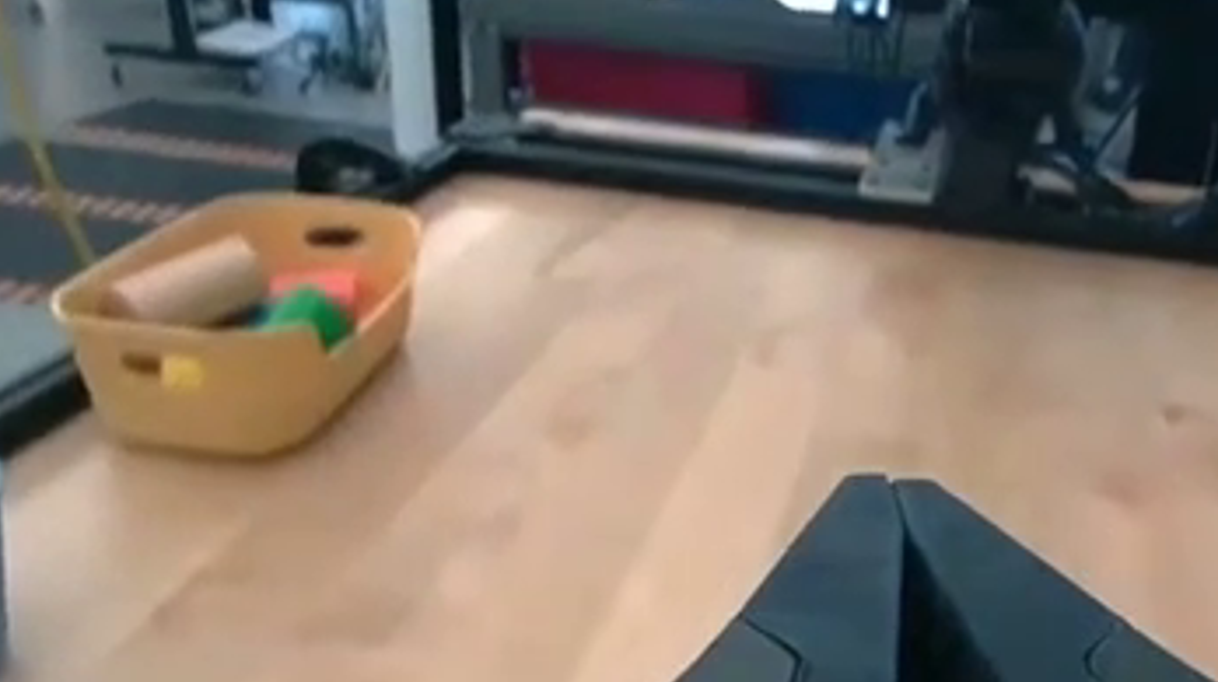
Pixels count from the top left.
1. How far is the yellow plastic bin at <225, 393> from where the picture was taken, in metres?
0.428
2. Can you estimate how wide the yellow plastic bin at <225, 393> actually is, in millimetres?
152
